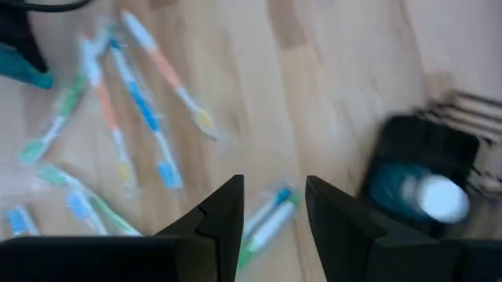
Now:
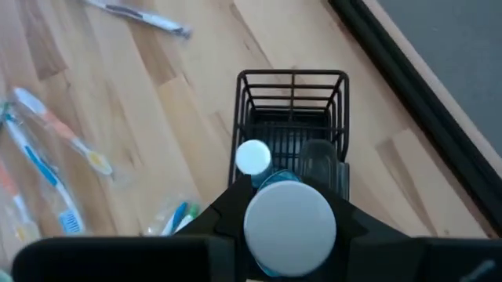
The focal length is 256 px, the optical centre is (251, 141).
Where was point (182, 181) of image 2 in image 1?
[288, 165]
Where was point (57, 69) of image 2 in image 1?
[170, 2]
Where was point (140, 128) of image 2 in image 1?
[253, 94]
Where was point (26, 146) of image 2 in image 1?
[130, 83]
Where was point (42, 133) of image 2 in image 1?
[147, 71]
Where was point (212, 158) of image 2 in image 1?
[325, 150]
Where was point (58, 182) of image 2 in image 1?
[158, 129]
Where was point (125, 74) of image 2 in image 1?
[246, 28]
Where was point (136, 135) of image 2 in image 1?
[247, 102]
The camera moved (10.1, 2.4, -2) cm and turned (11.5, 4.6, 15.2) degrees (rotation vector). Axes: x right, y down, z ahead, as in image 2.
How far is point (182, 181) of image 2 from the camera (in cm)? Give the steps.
In image 1: (288, 165)
Lens distortion: small
Corrected for the turn = (288, 165) rotated by (-11.5, -4.6, -15.2) degrees = (280, 209)
Disparity in x = 280 - 182 = 98 px
Pixels from centre = 280 - 251 = 29 px
Depth = (focal length · move right - pixels from centre · move ahead) / disparity = (256 · 10.1 - 29 · (-2)) / 98 = (2585.6 - (-58)) / 98 = 2643.6 / 98 = 27.0 cm
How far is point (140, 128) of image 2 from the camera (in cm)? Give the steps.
In image 1: (253, 94)
Lens distortion: small
Corrected for the turn = (253, 94) rotated by (-11.5, -4.6, -15.2) degrees = (227, 149)
Disparity in x = 227 - 140 = 87 px
Pixels from centre = 227 - 251 = -24 px
Depth = (focal length · move right - pixels from centre · move ahead) / disparity = (256 · 10.1 - (-24) · (-2)) / 87 = (2585.6 - 48) / 87 = 2537.6 / 87 = 29.2 cm
